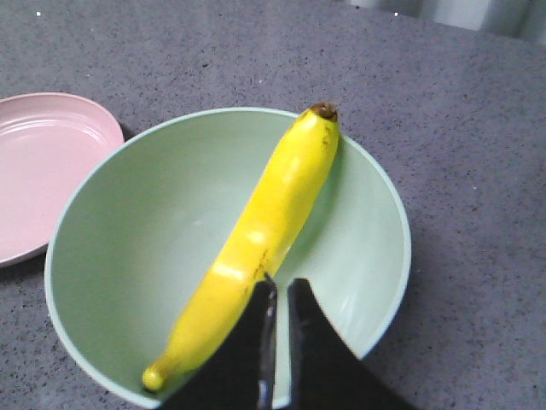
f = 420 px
Find the distance between the point at (408, 44) and the camera. A rough figure will do. Answer: 501 millimetres
Distance of the point at (311, 266) from the lens? A rough figure will do. Answer: 296 millimetres
What's the straight distance from the point at (448, 290) over to the point at (311, 266)? A rough figure will do. Answer: 102 millimetres
Which is at a greater distance from the camera, the point at (448, 290) or the point at (15, 82)? Answer: the point at (15, 82)
Of the point at (143, 208) and the point at (487, 93), which is a longer way from the camera? Answer: the point at (487, 93)
Measure how far the point at (15, 82) and the point at (143, 208) are from each other. A rough figure will do. Answer: 304 millimetres
So how far away from us is the point at (128, 149) in this picture? A rough figure will do. Answer: 273 millimetres
